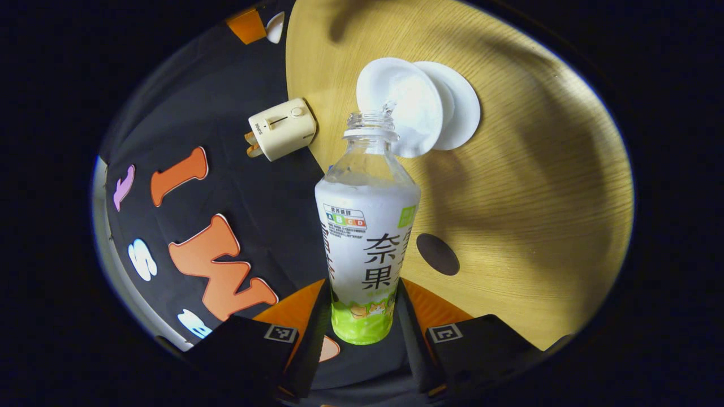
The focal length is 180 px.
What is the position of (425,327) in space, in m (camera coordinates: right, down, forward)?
(0.034, 0.073, 0.071)

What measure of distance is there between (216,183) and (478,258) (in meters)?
0.64

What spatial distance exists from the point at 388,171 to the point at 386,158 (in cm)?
1.1

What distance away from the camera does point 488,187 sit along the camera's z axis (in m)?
0.14

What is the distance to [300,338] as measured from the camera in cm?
6.2

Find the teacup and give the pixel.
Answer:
(403,107)

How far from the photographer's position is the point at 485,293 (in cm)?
20.6

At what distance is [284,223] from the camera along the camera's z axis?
50.3 centimetres

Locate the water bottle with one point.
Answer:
(366, 226)

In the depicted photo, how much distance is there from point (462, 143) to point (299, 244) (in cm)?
50.3

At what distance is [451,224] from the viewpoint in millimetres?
214

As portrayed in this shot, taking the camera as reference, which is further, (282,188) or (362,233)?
(282,188)

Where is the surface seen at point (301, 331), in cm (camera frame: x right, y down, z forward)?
(-3.1, 7.3, 6.8)

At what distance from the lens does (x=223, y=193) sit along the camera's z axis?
41.5 cm

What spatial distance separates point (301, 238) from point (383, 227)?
480mm

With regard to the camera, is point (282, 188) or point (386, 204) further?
point (282, 188)

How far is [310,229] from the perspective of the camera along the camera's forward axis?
0.53m

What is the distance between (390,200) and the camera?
0.08 meters

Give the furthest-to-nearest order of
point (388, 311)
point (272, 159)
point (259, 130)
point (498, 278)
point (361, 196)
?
point (272, 159) > point (259, 130) > point (498, 278) > point (388, 311) > point (361, 196)
